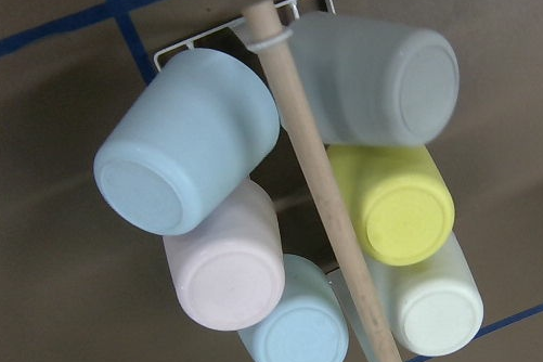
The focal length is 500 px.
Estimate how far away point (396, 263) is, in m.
0.281
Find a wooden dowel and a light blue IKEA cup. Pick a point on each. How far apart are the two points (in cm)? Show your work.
Wooden dowel: at (276, 61), depth ≈ 20.7 cm
Light blue IKEA cup: at (199, 128), depth ≈ 24.6 cm
Difference in the image plane ≈ 4.6 cm
Depth difference = 24.6 − 20.7 = 3.9 cm
Total distance = √(difference in the image plane² + depth difference²) = √(4.6² + 3.9²) = 6.0 cm
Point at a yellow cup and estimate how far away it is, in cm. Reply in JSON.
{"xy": [398, 198], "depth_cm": 26.2}
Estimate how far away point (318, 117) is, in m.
0.266
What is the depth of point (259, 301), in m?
0.267
